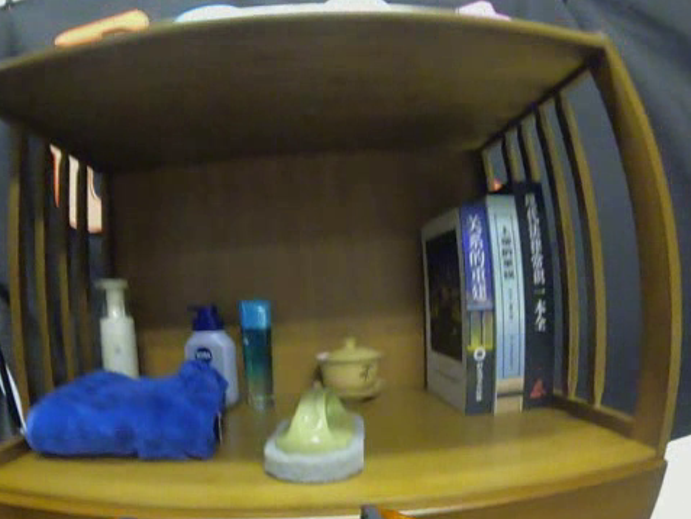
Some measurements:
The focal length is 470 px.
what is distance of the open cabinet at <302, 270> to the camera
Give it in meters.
Maybe 0.625m.
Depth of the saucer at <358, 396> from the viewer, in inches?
Maybe 21.3in.
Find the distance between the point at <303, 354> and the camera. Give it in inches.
Estimated at 24.1in.
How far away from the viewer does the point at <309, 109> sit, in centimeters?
The camera is 47.9cm from the point at <309, 109>.
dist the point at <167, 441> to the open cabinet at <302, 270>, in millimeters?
Close to 345mm.
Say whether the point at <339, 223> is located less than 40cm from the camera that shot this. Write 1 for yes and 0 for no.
0
